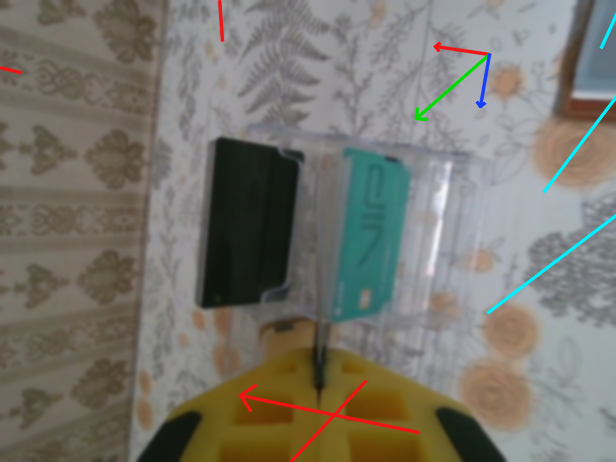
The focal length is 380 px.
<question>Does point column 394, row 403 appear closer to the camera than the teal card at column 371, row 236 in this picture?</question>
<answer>yes</answer>
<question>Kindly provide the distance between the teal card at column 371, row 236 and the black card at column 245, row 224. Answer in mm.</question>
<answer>~68 mm</answer>
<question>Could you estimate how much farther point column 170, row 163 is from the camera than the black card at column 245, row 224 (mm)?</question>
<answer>Around 212 mm, I think.</answer>
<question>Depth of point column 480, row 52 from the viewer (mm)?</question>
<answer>220 mm.</answer>
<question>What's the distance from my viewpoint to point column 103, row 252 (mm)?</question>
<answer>Around 440 mm.</answer>
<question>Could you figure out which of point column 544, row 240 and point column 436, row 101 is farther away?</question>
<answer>Point column 436, row 101, it's more distant.</answer>
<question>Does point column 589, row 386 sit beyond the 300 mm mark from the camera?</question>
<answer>no</answer>
